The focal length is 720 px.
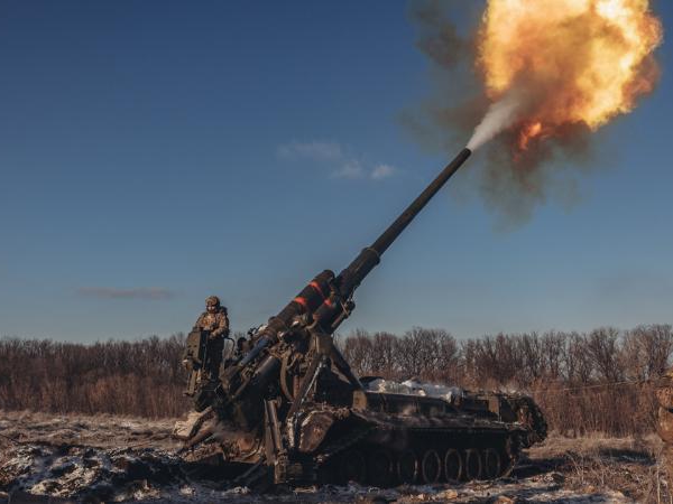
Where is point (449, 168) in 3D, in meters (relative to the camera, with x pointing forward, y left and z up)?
(14.88, -2.33, 1.72)

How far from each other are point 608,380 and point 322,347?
111 ft

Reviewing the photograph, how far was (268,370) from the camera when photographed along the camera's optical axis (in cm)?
1226

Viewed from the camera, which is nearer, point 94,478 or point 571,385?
point 94,478

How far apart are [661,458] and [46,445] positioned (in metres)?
14.7

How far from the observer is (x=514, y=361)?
46688 mm

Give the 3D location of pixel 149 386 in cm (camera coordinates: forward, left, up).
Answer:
(3329, 869, -629)

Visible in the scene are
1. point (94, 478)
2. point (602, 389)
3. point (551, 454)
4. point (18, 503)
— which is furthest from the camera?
point (602, 389)

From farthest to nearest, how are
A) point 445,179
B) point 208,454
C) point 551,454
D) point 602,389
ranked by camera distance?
point 602,389 → point 551,454 → point 445,179 → point 208,454

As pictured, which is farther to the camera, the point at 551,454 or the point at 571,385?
the point at 571,385

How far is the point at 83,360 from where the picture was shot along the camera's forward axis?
46.7m

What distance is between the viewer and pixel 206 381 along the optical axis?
466 inches

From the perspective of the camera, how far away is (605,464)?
53.6 feet

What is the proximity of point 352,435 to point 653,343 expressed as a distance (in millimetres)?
36275

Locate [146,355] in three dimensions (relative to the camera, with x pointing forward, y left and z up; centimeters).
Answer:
(4905, 1303, -712)

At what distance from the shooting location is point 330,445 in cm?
1157

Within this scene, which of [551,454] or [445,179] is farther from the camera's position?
[551,454]

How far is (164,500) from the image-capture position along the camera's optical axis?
9.72m

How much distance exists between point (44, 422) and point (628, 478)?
1727 centimetres

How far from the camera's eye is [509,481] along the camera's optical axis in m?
14.1

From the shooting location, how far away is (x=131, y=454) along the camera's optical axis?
1144 cm

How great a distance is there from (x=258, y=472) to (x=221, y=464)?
0.93 meters

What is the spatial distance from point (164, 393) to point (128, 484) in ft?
73.9
